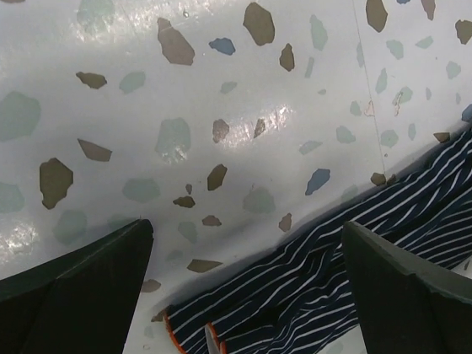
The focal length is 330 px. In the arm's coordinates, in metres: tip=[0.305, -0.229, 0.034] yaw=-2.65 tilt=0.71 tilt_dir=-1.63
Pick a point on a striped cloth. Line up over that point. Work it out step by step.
Striped cloth: pixel (265, 322)
Going straight down, the gripper lands at: (228, 211)
Error right in the picture ≈ 0.017 m
Error up in the picture ≈ -0.066 m
Picture right, in the arm's axes = (cos(yaw), sin(yaw)) = (cos(-2.65), sin(-2.65)) = (-0.882, -0.472)
Picture up, in the arm's axes = (-sin(yaw), cos(yaw)) = (0.472, -0.882)
Move = error right * picture right + error up * picture up = 0.017 * (-0.882, -0.472) + (-0.066) * (0.472, -0.882) = (-0.046, 0.050) m
New position = tip + move = (0.305, -0.229) + (-0.046, 0.050) = (0.259, -0.179) m
Length of the move = sqrt((-0.046)^2 + 0.050^2) = 0.068 m
Lined up before the move (within 0.02 m)? 0.068 >= 0.02, so no
